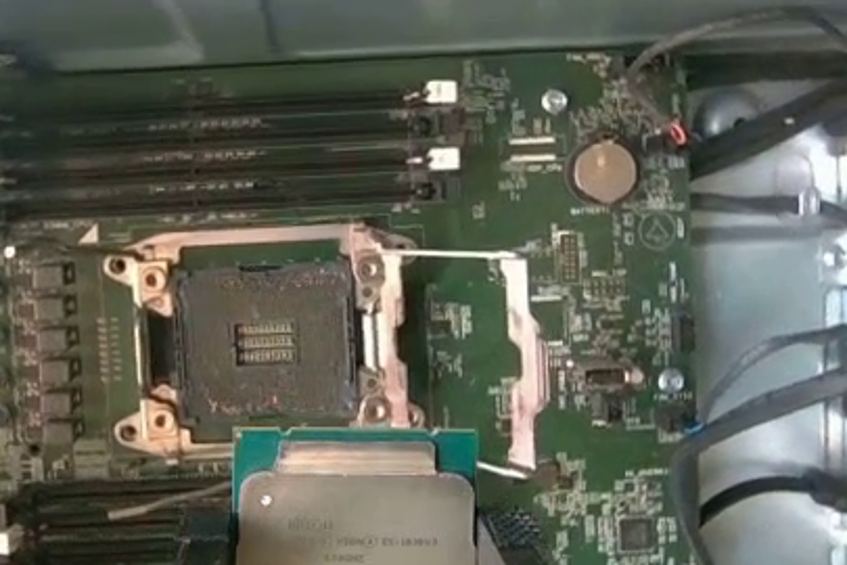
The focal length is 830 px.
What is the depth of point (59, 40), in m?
0.250
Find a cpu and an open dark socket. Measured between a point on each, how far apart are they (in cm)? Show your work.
Cpu: at (350, 557), depth ≈ 14.5 cm
Open dark socket: at (260, 337), depth ≈ 27.5 cm
Difference in the image plane ≈ 3.1 cm
Depth difference = 27.5 - 14.5 = 13.0 cm
Total distance = √(difference in the image plane² + depth difference²) = √(3.1² + 13.0²) = 13.4 cm
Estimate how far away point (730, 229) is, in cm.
29.4
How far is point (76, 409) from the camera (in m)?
0.279
